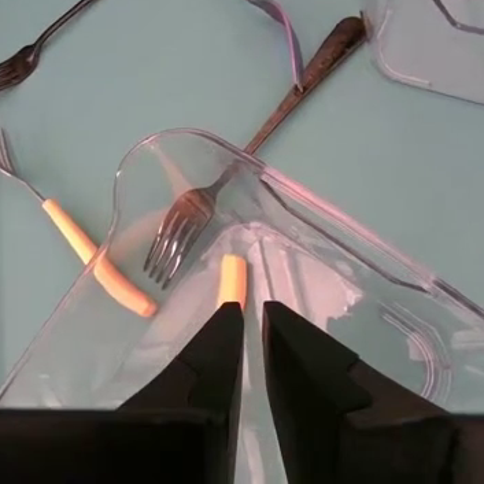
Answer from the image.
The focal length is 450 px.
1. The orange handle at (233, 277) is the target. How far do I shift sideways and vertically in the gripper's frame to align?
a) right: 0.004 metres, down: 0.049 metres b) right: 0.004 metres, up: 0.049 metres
a
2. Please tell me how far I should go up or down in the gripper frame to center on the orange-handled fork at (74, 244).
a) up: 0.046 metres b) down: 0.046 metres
b
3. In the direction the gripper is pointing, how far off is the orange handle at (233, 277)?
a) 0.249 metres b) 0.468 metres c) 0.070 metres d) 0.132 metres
d
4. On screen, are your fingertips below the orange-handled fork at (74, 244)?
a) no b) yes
b
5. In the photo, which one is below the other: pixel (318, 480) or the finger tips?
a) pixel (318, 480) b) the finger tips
a
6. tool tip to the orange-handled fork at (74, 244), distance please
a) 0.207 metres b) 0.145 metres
a
